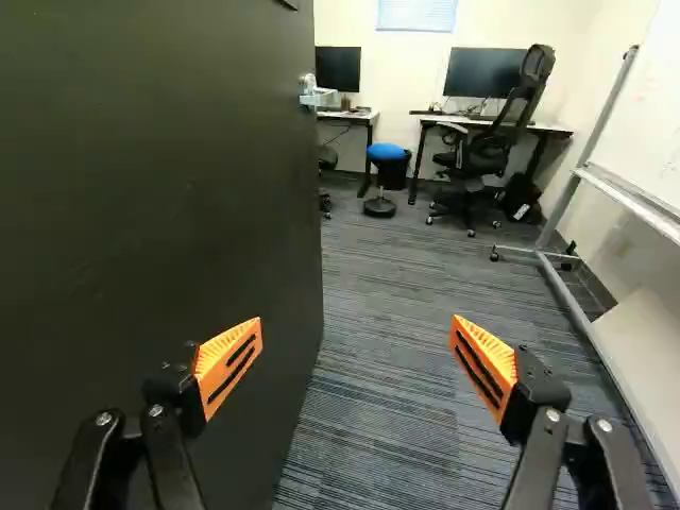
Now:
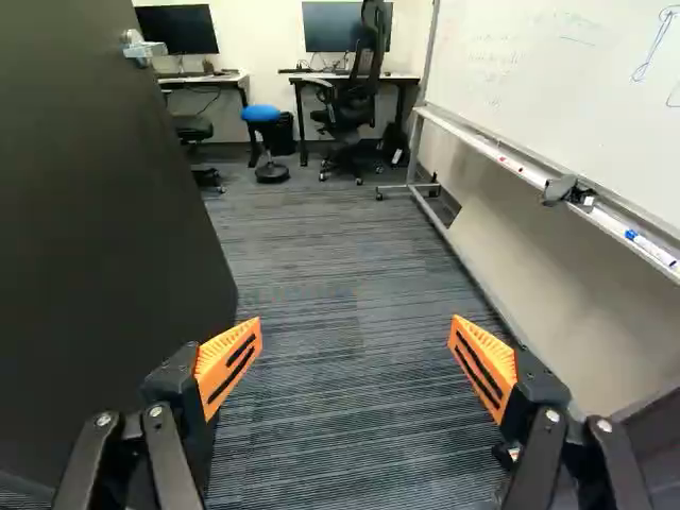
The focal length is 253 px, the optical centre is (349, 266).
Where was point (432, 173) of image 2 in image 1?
[570, 242]
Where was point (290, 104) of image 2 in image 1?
[412, 143]
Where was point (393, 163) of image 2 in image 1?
[515, 218]
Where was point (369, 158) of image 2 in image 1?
[486, 209]
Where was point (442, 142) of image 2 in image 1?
[596, 211]
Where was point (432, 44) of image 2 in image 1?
[615, 100]
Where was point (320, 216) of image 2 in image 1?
[421, 264]
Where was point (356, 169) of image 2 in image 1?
[469, 218]
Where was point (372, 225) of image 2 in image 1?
[482, 291]
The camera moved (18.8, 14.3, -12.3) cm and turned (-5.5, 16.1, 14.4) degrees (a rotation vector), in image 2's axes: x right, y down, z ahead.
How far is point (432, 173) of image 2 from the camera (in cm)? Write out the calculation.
Match in image 1: (570, 242)
Lens distortion: small
Corrected for the turn = (570, 242) rotated by (5.5, -16.1, -14.4) degrees = (458, 185)
Parallax in x = 458 - 432 = 26 px
Pixels from centre = 458 - 349 = 109 px
Depth = (focal length * move right - pixels from centre * move ahead) / parallax = (253 * 18.8 - 109 * (-12.3)) / 26 = (4756.4 - (-1340.7)) / 26 = 6097.1 / 26 = 234.5 cm
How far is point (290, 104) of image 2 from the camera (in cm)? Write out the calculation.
Match in image 1: (412, 143)
Lens distortion: small
Corrected for the turn = (412, 143) rotated by (5.5, -16.1, -14.4) degrees = (305, 110)
Parallax in x = 305 - 290 = 15 px
Pixels from centre = 305 - 349 = -44 px
Depth = (focal length * move right - pixels from centre * move ahead) / parallax = (253 * 18.8 - (-44) * (-12.3)) / 15 = (4756.4 - 541.2) / 15 = 4215.2 / 15 = 281.0 cm
